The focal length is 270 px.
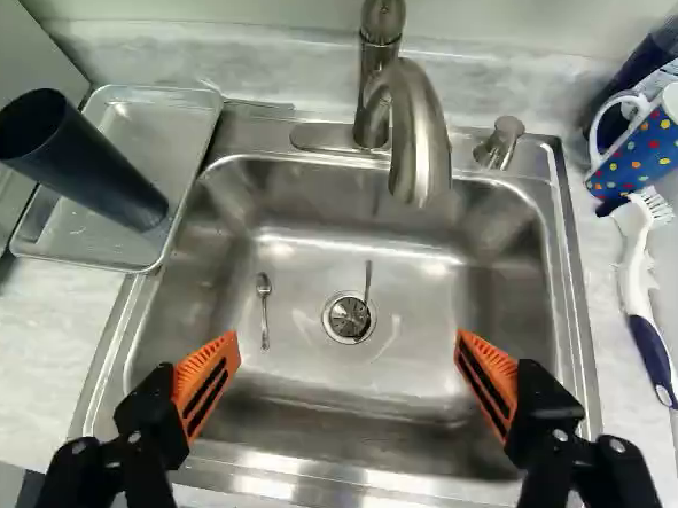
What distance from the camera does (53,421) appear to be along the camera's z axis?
0.315m

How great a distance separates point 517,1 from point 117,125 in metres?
0.636

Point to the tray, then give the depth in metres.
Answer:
(156, 131), 0.483 metres

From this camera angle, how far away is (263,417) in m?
0.419

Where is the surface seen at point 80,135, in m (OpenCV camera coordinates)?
(-0.256, -0.117, 0.279)

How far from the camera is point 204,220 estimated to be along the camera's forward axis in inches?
18.37

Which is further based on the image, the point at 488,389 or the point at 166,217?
the point at 166,217

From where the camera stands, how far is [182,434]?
0.378ft

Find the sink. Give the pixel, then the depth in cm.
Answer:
[569,273], 37.1 cm

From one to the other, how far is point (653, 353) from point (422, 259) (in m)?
0.366

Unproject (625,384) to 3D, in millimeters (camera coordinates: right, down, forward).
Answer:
(354, 161, 313)

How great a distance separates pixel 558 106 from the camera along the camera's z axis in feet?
1.426

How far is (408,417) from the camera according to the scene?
1.560 feet

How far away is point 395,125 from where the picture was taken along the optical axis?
0.730 feet

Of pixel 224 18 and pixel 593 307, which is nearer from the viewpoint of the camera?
pixel 593 307

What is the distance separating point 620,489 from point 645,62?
472mm

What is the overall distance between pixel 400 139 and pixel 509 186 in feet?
0.987

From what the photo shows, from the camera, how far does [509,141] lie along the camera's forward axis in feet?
1.293

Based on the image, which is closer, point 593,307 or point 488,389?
point 488,389
